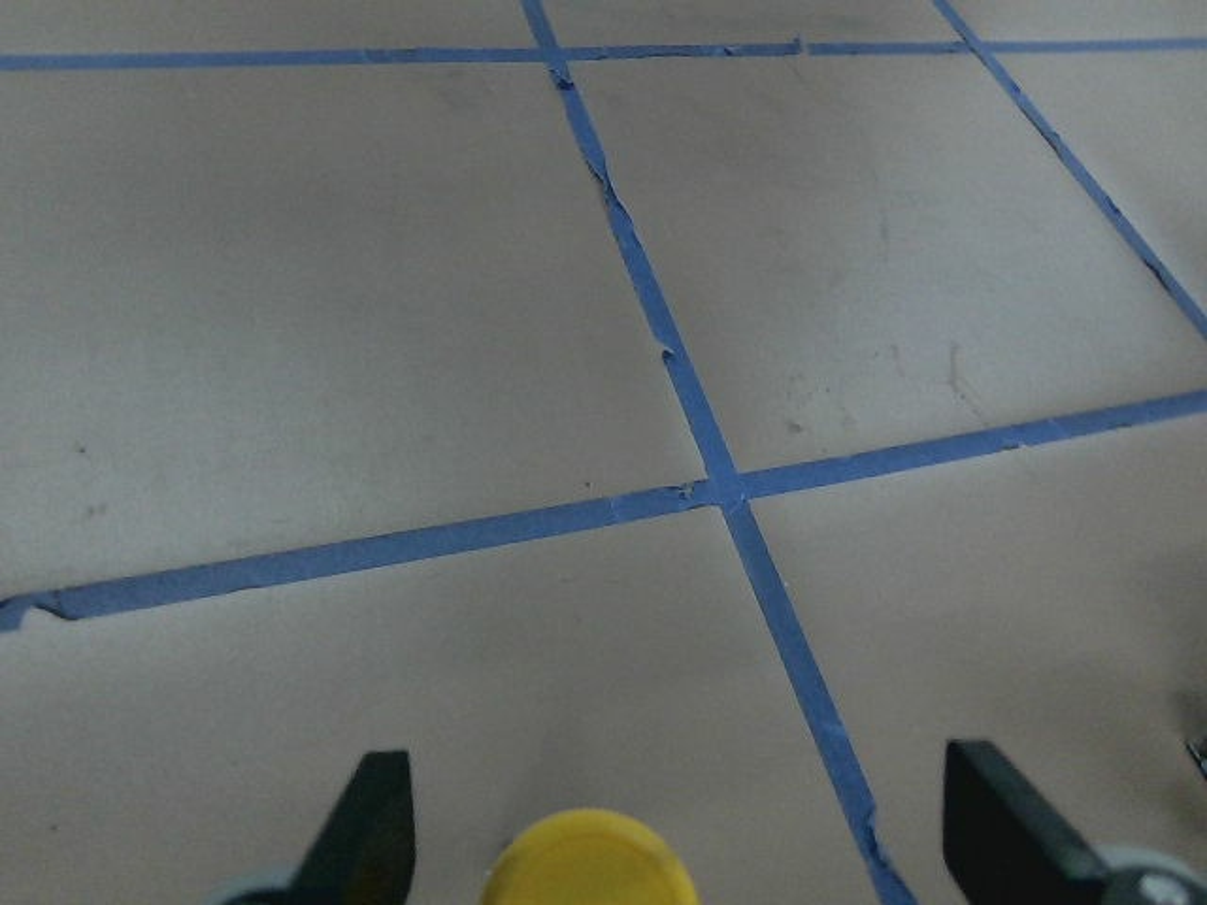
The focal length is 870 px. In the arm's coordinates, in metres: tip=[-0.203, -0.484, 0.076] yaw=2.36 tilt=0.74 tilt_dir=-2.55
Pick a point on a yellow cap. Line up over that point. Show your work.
Yellow cap: at (579, 856)
Spot straight below the gripper: (619, 842)
Error right in the picture: about -0.009 m
Error up in the picture: about -0.004 m
Picture right, in the arm's axes = (cos(yaw), sin(yaw)) = (cos(2.36), sin(2.36)) = (-0.710, 0.704)
Picture up, in the arm's axes = (-sin(yaw), cos(yaw)) = (-0.704, -0.710)
Move = error right * picture right + error up * picture up = -0.009 * (-0.710, 0.704) + (-0.004) * (-0.704, -0.710) = (0.009, -0.003) m
New position = tip + move = (-0.203, -0.484) + (0.009, -0.003) = (-0.194, -0.487) m
Length of the move = sqrt(0.009^2 + (-0.003)^2) = 0.009 m
Lined up before the move (within 0.02 m)? 0.009 < 0.02, so yes
